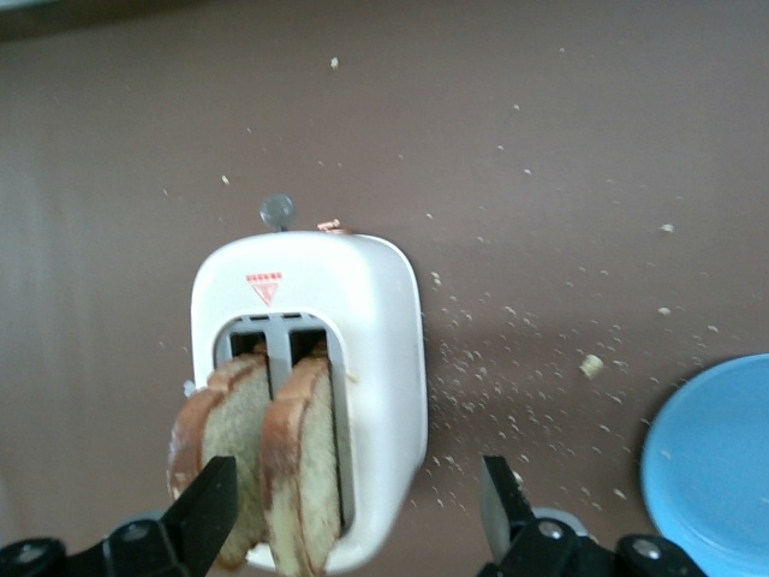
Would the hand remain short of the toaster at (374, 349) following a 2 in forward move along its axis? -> yep
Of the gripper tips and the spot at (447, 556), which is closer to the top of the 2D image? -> the gripper tips
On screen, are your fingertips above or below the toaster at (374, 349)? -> below
